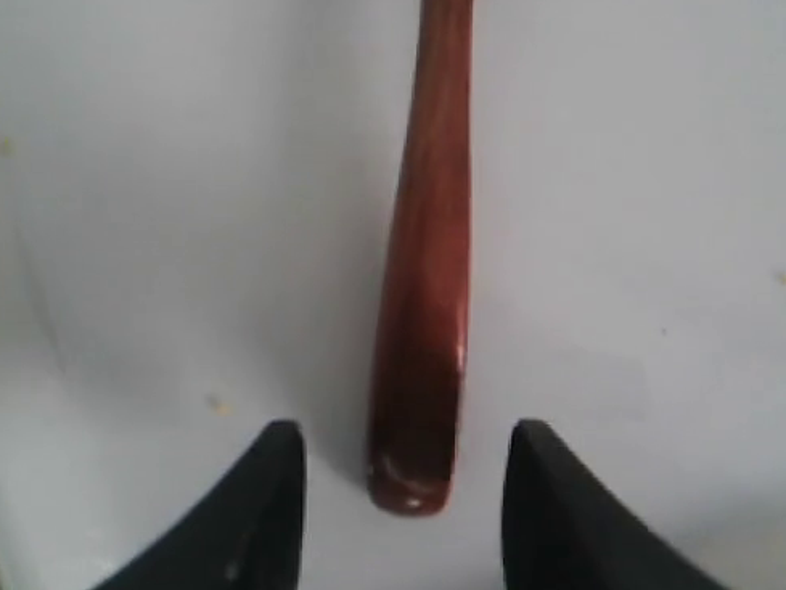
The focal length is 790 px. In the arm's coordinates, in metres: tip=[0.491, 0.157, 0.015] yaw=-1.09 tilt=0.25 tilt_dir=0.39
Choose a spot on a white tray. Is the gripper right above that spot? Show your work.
White tray: pixel (706, 156)
Where the gripper would land: (407, 465)
Error right in the picture ≈ 0.050 m
Error up in the picture ≈ 0.049 m
Picture right, in the arm's axes = (cos(yaw), sin(yaw)) = (cos(-1.09), sin(-1.09)) = (0.462, -0.887)
Picture up, in the arm's axes = (-sin(yaw), cos(yaw)) = (0.887, 0.462)
Move = error right × picture right + error up × picture up = 0.050 × (0.462, -0.887) + 0.049 × (0.887, 0.462) = (0.067, -0.022) m
New position = tip + move = (0.491, 0.157) + (0.067, -0.022) = (0.558, 0.135) m
Length of the move = √(0.067² + (-0.022)²) = 0.071 m
Lined up (within 0.02 m)? 0.071 ≥ 0.02, so no
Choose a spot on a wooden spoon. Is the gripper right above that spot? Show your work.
Wooden spoon: pixel (431, 285)
Where the gripper would land: (407, 465)
Error right in the picture ≈ 0.003 m
Error up in the picture ≈ 0.029 m
Picture right, in the arm's axes = (cos(yaw), sin(yaw)) = (cos(-1.09), sin(-1.09)) = (0.462, -0.887)
Picture up, in the arm's axes = (-sin(yaw), cos(yaw)) = (0.887, 0.462)
Move = error right × picture right + error up × picture up = 0.003 × (0.462, -0.887) + 0.029 × (0.887, 0.462) = (0.027, 0.011) m
New position = tip + move = (0.491, 0.157) + (0.027, 0.011) = (0.518, 0.168) m
Length of the move = √(0.027² + 0.011²) = 0.029 m
Lined up (within 0.02 m)? 0.029 ≥ 0.02, so no
